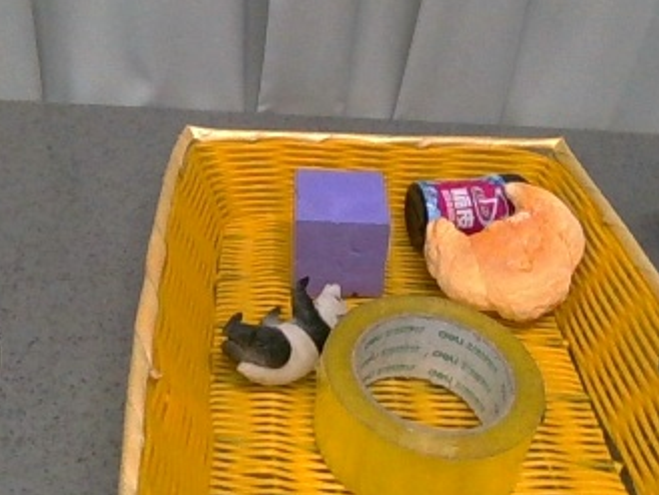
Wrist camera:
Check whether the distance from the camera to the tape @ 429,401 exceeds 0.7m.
No.
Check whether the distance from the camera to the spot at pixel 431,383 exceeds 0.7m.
No.
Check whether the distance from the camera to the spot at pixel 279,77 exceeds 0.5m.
Yes.
